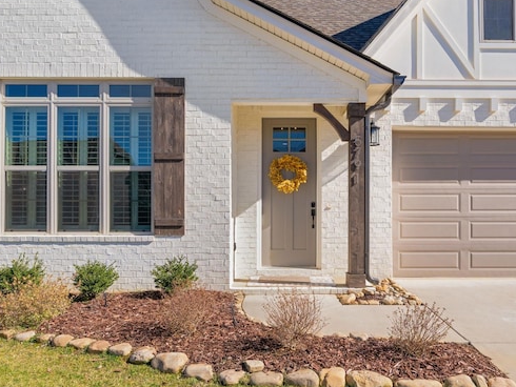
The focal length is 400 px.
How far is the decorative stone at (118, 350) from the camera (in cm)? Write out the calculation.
Endpoints: (109, 346), (131, 351)
True span ≈ 20.6 cm
Apparent span = √((131 - 109)² + (351 - 346)²) = 23 px
Distance from the camera = focal length × true span / apparent span = 400 × 20.6 / 23 = 358.3 cm
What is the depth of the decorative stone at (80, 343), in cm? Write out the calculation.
Endpoints: (68, 343), (95, 341)
True span ≈ 25.3 cm
Apparent span = √((95 - 68)² + (343 - 341)²) = 27 px
Distance from the camera = focal length × true span / apparent span = 400 × 25.3 / 27 = 374.8 cm
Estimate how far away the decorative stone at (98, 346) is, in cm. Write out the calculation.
Endpoints: (88, 346), (109, 347)
True span ≈ 19.5 cm
Apparent span = √((109 - 88)² + (347 - 346)²) = 21 px
Distance from the camera = focal length × true span / apparent span = 400 × 19.5 / 21 = 371.4 cm
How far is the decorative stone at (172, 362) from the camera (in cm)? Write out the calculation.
Endpoints: (150, 362), (188, 362)
True span ≈ 32.1 cm
Apparent span = 188 - 150 = 38 px
Distance from the camera = focal length × true span / apparent span = 400 × 32.1 / 38 = 337.9 cm
